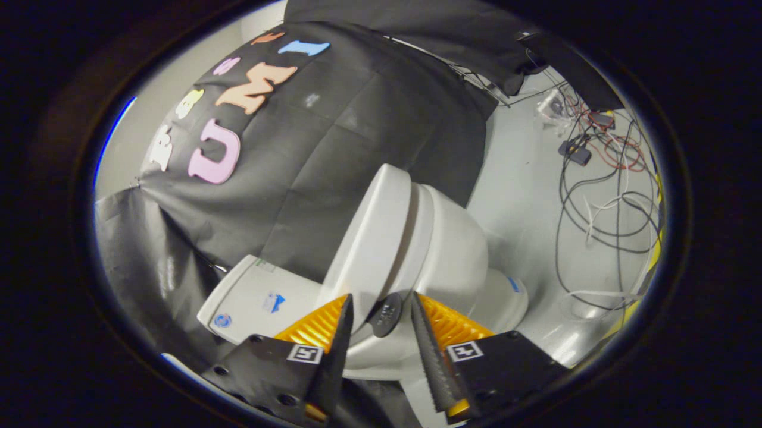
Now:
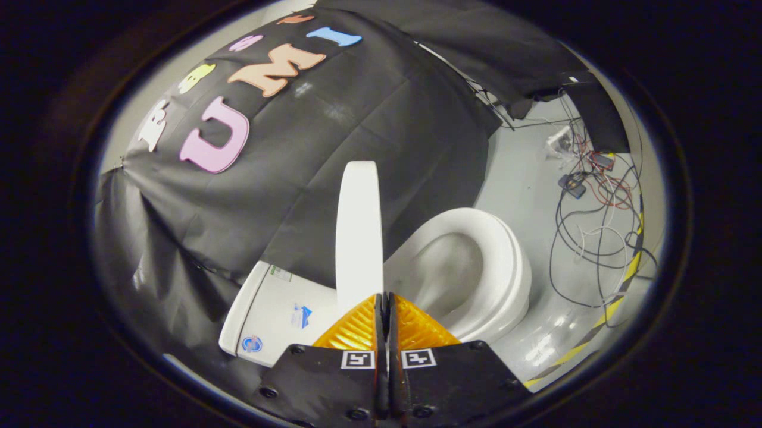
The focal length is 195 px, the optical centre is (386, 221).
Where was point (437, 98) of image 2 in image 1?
[412, 85]
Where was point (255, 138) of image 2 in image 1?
[245, 151]
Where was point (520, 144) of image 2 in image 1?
[516, 119]
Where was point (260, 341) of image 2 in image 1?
[230, 319]
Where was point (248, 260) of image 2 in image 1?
hidden
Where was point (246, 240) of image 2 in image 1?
[248, 240]
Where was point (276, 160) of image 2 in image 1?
[265, 167]
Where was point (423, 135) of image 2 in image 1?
[400, 123]
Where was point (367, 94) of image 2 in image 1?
[338, 94]
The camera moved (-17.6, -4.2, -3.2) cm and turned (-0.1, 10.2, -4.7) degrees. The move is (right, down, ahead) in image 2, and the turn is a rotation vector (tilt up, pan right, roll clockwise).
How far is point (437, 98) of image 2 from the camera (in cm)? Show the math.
Match in image 1: (412, 85)
Lens distortion: too large to triangulate
Depth by eye: about 68.0 cm
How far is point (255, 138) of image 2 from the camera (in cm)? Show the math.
Match in image 1: (245, 151)
Lens distortion: too large to triangulate
Depth by eye: about 51.9 cm
